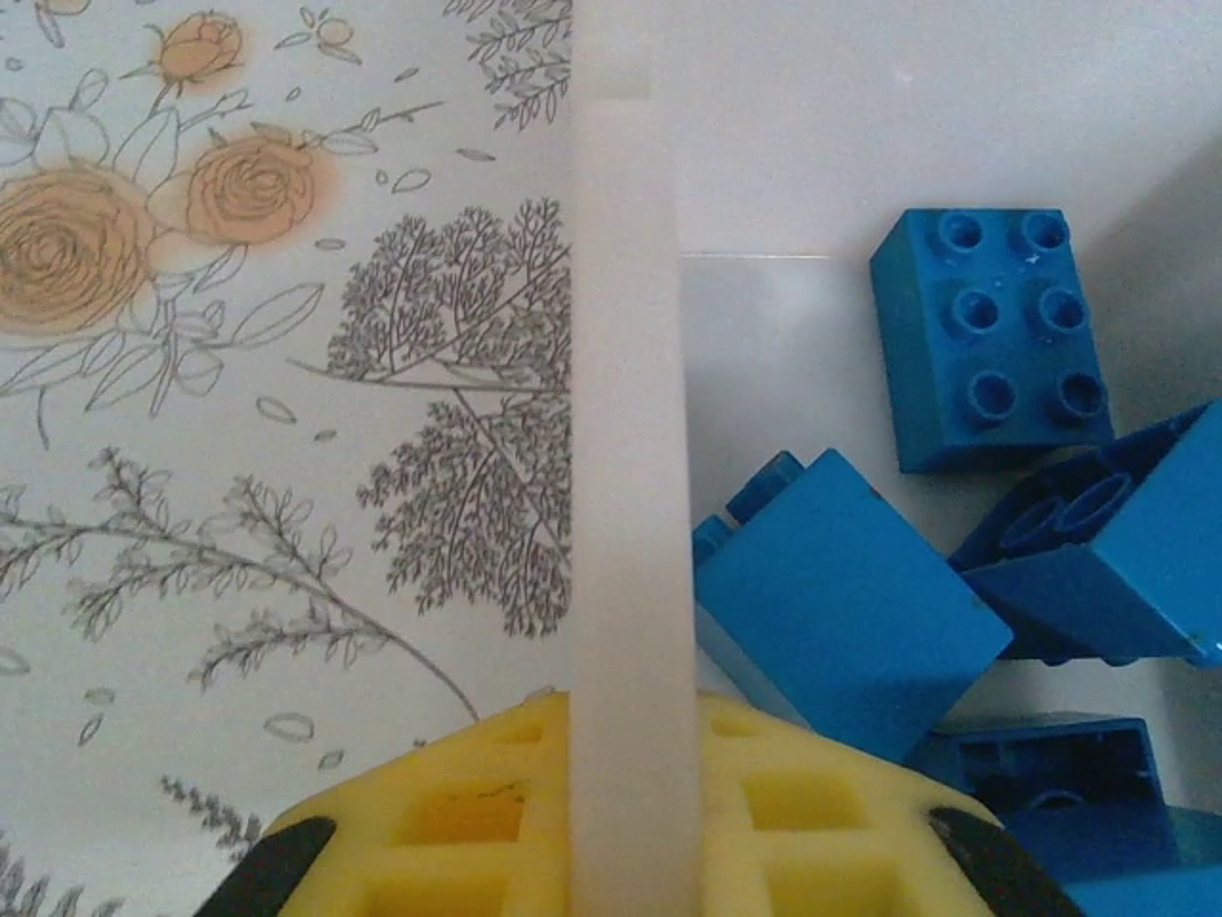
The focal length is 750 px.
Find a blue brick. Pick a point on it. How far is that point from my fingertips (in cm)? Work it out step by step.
Where the fingertips would meet: pixel (631, 732), depth ≈ 9.4 cm
Blue brick: pixel (995, 383), depth ≈ 13.3 cm
Forward = object depth - fingertip depth = 13.3 - 9.4 = 3.9 cm
Right of the fingertips ≈ 6.6 cm
Down from the fingertips ≈ -4.8 cm
Total distance = √(forward² + right² + down²) = √(3.9² + 6.6² + (-4.8)²) = 9.0 cm
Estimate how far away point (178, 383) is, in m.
0.146
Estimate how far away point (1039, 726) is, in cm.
11.6
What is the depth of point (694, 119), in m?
0.129
